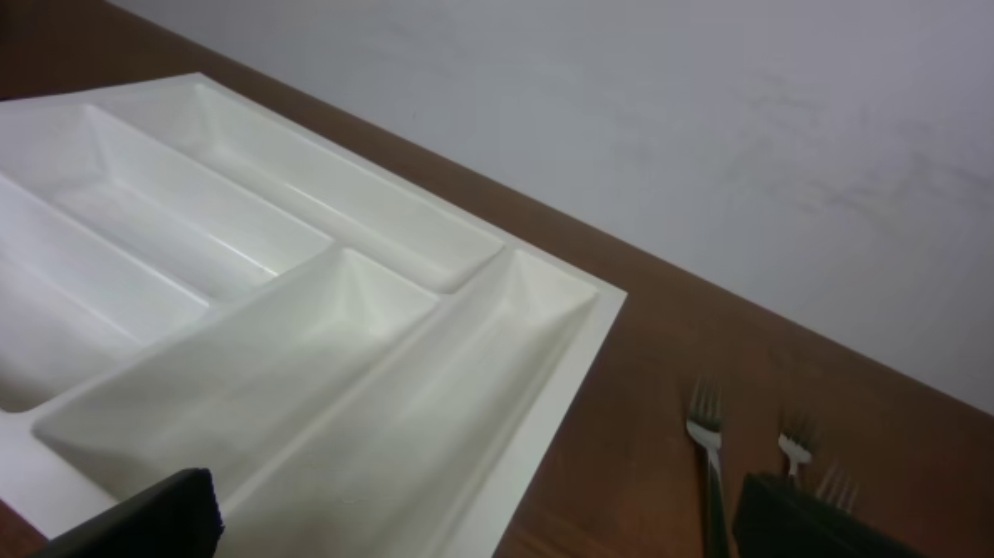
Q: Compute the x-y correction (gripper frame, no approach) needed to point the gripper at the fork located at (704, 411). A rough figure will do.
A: You'd move 0.17 metres right and 0.17 metres down.
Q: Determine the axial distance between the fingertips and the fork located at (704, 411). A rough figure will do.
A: The fork located at (704, 411) is 0.26 metres ahead.
